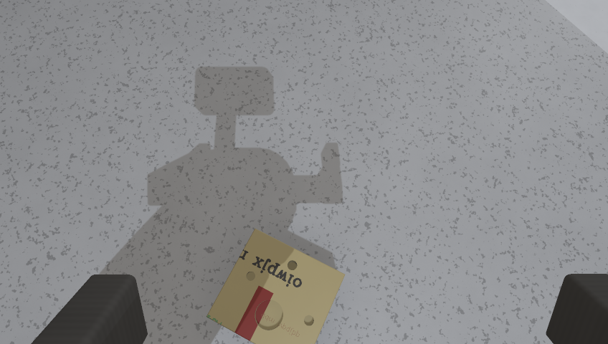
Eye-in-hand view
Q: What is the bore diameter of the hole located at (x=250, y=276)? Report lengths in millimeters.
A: 7 millimeters.
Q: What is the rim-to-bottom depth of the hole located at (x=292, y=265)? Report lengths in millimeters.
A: 14 millimeters.
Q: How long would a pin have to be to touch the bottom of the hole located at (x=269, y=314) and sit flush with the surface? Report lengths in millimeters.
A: 5 millimeters.
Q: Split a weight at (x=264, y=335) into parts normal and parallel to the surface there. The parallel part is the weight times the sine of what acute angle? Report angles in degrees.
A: 0°.
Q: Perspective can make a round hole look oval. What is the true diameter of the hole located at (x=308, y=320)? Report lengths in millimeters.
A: 7 millimeters.
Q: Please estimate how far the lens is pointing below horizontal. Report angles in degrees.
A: 70°.
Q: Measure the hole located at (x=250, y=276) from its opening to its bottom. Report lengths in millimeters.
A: 4 millimeters.
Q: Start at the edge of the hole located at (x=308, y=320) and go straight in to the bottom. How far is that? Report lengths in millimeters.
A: 5 millimeters.
